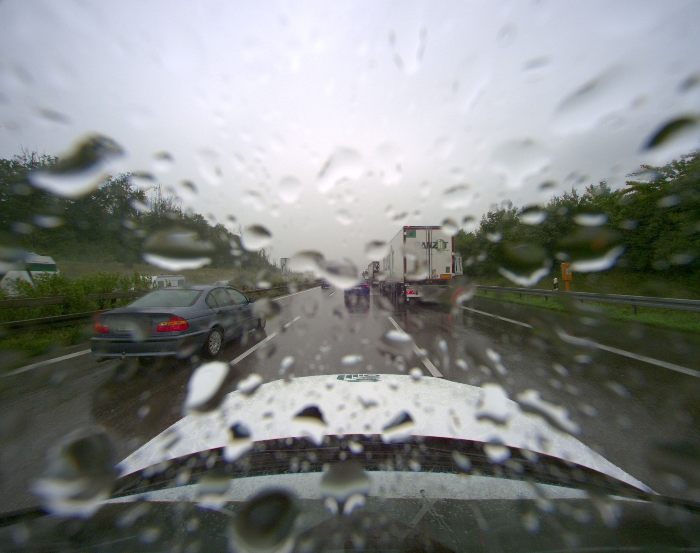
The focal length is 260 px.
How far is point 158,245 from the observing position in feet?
211

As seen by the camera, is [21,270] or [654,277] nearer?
[654,277]

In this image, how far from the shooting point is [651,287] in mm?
11577

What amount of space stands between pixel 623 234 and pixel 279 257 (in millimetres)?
28540

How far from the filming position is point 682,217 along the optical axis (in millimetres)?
9522

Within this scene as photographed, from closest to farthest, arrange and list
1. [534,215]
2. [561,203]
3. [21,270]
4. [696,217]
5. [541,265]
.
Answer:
[696,217]
[21,270]
[561,203]
[541,265]
[534,215]

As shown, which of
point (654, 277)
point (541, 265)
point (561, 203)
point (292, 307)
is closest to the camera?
point (654, 277)

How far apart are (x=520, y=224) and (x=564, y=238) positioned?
647cm

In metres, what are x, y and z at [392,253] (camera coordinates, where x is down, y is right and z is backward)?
(-1.07, 1.91, -13.43)

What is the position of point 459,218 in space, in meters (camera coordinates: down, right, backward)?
(-2.79, 5.21, -13.06)

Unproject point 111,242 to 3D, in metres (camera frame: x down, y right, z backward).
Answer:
(-7.96, -60.31, -64.97)

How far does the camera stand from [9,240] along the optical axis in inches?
1856

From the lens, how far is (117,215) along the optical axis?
65164 mm

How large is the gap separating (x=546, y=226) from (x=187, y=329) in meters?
22.8

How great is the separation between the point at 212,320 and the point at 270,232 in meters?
27.4

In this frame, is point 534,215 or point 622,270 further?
point 534,215

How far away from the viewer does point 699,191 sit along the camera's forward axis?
10.3 m

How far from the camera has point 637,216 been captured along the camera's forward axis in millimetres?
12244

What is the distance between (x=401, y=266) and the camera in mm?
13368

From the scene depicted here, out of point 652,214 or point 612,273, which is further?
point 612,273

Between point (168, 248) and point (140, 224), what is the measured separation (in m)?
17.0

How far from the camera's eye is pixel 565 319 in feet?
37.5

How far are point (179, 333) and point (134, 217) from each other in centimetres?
8417
